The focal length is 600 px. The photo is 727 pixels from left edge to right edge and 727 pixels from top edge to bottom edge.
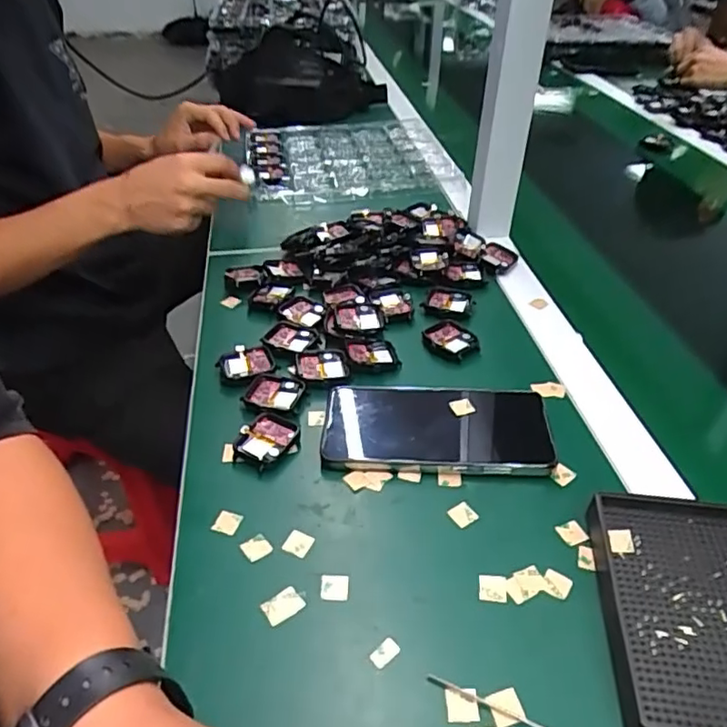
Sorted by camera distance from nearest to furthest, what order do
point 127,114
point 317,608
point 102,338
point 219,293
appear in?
point 317,608 → point 219,293 → point 102,338 → point 127,114

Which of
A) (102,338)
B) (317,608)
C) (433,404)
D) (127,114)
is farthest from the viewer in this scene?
(127,114)

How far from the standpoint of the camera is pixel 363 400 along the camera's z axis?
45.7 centimetres

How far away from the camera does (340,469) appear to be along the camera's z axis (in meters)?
0.416

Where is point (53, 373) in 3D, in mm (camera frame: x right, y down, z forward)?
(-384, 12, 737)

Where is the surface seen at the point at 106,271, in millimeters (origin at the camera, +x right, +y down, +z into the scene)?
(-344, -123, 798)

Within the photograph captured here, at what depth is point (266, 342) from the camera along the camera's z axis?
515 millimetres

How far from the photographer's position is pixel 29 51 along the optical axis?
0.709m

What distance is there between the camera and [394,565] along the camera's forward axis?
0.360 meters

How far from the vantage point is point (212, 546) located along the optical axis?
372mm

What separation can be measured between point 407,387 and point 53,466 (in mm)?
253

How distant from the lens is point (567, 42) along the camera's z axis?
135.4 cm

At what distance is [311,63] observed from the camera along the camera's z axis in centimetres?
105.6

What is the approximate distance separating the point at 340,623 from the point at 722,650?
0.199m

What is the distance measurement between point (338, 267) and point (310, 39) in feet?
2.422

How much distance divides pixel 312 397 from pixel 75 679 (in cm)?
26.6

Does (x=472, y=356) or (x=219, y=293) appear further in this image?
(x=219, y=293)

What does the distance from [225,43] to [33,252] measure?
62.9cm

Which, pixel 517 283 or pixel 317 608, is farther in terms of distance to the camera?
pixel 517 283

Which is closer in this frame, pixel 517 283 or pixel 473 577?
pixel 473 577

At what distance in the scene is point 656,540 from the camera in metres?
0.356

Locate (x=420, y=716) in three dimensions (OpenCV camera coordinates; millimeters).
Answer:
(28, 175, 296)

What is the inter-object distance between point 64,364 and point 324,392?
0.426 metres
